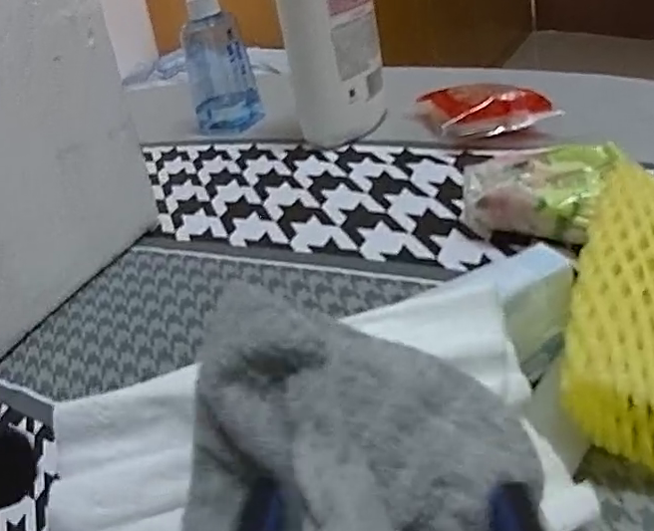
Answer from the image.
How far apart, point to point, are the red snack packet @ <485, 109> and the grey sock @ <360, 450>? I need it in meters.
The distance separating the red snack packet @ <485, 109> and the grey sock @ <360, 450> is roughly 0.265 m.
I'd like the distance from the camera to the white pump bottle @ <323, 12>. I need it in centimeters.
The camera sees the white pump bottle @ <323, 12> at a depth of 32.9 cm.
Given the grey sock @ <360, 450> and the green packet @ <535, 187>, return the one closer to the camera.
Of the grey sock @ <360, 450> and the green packet @ <535, 187>, nearest the camera position is the grey sock.
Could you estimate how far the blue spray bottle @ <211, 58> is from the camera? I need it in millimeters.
The range from the camera to the blue spray bottle @ <211, 58> is 417 mm.
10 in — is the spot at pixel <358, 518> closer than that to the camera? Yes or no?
Yes.
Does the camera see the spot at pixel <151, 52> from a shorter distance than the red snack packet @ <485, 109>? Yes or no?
No.
